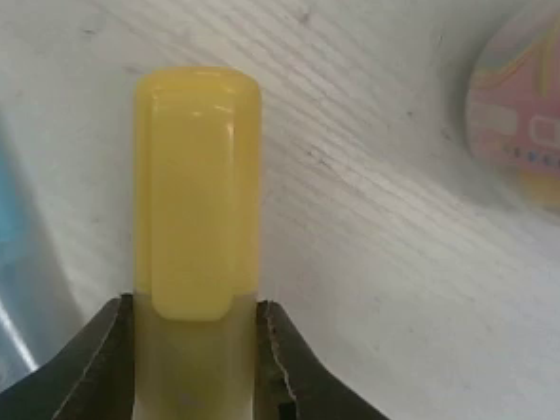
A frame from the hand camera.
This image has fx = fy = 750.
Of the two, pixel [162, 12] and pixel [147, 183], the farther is pixel [162, 12].
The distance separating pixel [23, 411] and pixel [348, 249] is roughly 102 mm.
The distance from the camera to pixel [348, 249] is 176 mm.
